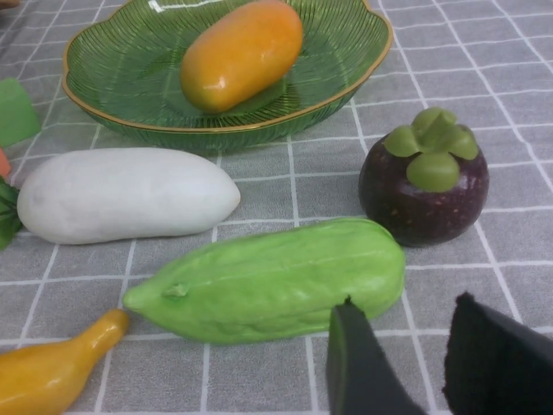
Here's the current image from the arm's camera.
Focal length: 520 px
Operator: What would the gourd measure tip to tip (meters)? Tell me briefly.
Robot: Based on the photo, the length of the gourd is estimated at 0.12 metres.
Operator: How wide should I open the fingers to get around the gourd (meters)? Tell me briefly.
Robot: Edge to edge, the gourd spans 0.05 metres.
